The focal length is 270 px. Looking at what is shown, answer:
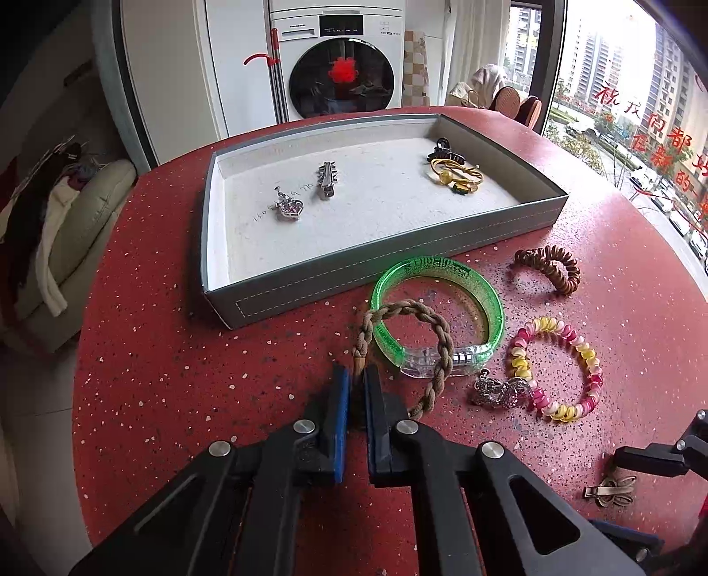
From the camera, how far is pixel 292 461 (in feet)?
0.21

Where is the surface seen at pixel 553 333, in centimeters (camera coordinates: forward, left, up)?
(14.1, -12.6, -1.9)

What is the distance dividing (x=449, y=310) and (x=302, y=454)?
0.12 metres

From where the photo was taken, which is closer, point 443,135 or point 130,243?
point 130,243

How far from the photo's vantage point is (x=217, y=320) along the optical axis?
6.00 inches

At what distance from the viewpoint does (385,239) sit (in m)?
0.14

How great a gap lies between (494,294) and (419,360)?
6.3cm

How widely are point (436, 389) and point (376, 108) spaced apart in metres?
1.38

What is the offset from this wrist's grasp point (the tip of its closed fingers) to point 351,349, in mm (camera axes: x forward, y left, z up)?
(10, 3, 11)

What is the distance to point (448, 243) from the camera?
0.525ft

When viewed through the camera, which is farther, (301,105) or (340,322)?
(301,105)

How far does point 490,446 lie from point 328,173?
234 millimetres

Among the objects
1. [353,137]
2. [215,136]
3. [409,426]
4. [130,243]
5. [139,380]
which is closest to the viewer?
[409,426]

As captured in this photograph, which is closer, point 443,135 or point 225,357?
point 225,357

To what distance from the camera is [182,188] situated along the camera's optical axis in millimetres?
262

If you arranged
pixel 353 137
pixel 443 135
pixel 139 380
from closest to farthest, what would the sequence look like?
pixel 139 380 → pixel 353 137 → pixel 443 135

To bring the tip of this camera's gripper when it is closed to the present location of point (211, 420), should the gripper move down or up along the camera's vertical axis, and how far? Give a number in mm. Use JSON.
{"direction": "down", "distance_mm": 26}

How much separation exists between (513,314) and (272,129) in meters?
0.42

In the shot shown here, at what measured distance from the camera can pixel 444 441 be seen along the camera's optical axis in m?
0.07

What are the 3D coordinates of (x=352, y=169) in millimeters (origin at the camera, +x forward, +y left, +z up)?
(244, 4, 130)

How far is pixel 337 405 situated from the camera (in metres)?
0.09

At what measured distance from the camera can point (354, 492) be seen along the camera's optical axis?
0.324ft

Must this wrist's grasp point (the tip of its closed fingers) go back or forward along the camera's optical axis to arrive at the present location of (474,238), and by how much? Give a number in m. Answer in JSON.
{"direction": "forward", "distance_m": 0.038}

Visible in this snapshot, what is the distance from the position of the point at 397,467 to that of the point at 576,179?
0.46 m

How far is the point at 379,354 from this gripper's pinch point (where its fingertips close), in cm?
1.6

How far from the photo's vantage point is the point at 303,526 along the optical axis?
89 millimetres

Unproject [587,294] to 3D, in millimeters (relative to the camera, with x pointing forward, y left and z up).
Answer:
(159, -182, 6)
